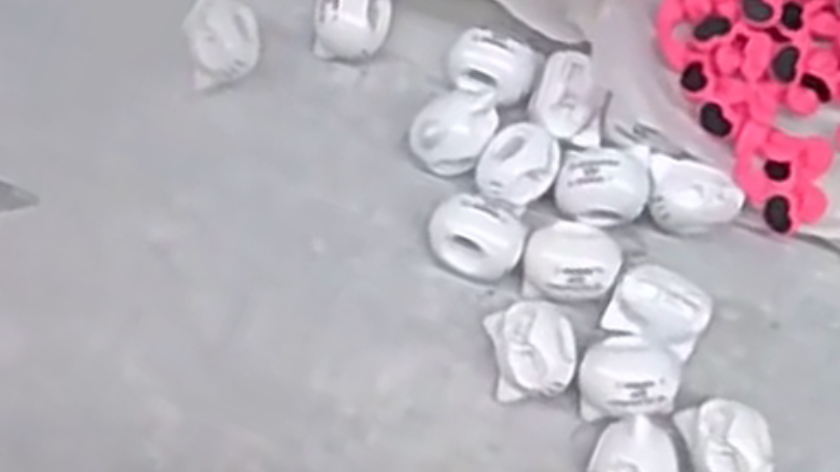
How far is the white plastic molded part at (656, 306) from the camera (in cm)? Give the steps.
Endpoints: (611, 292), (708, 327)
Actual span ≈ 2.8 cm
Span in pixels = √((708 − 611)² + (327 − 292)²) = 103 px
Focal length ≈ 1340 px
Depth = focal length × actual span / span in pixels = 1340 × 2.8 / 103 = 36.4 cm
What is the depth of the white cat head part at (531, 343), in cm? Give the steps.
Endpoints: (531, 297), (531, 401)
Actual span ≈ 2.8 cm
Span in pixels = 401 − 297 = 104 px
Depth = focal length × actual span / span in pixels = 1340 × 2.8 / 104 = 36.1 cm
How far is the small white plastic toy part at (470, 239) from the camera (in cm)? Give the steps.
Endpoints: (428, 221), (520, 259)
Actual span ≈ 2.8 cm
Span in pixels = √((520 − 428)² + (259 − 221)²) = 100 px
Depth = focal length × actual span / span in pixels = 1340 × 2.8 / 100 = 37.5 cm
